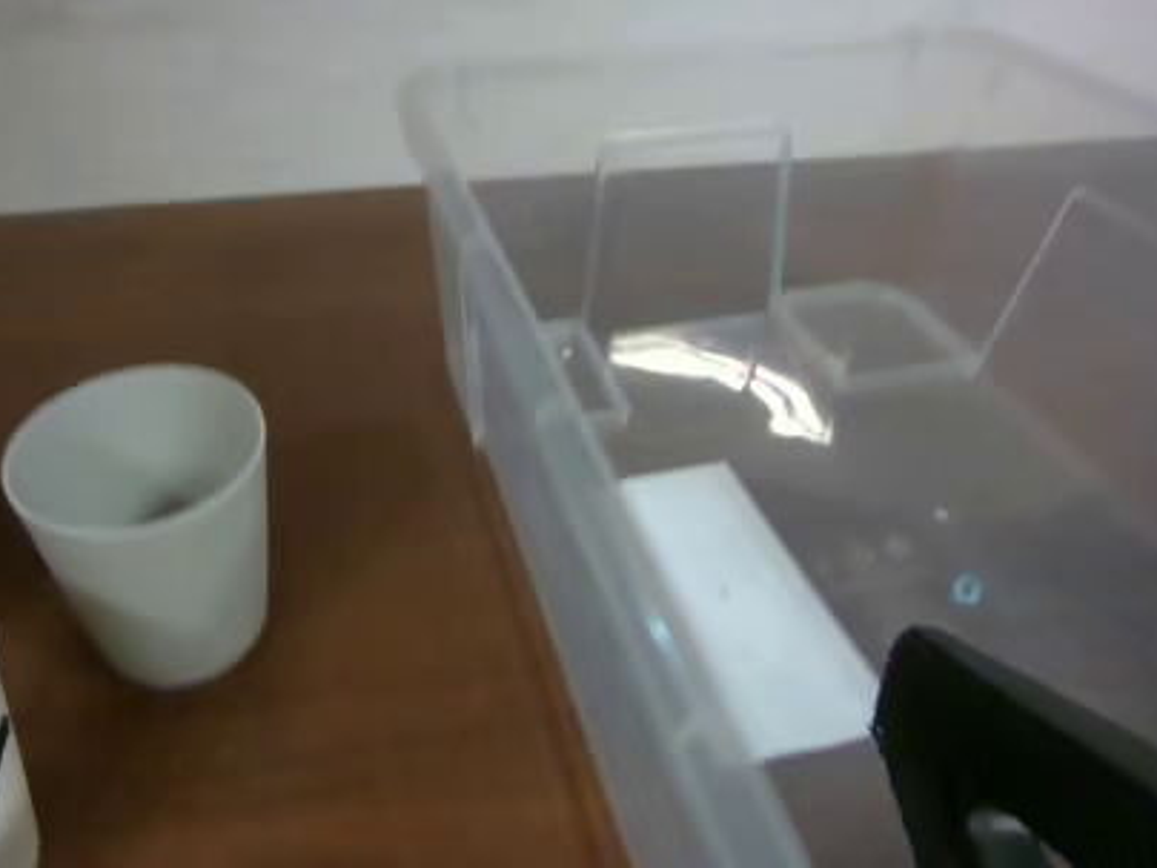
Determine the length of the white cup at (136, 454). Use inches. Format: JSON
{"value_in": 4.0}
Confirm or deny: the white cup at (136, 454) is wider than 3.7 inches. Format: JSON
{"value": false}
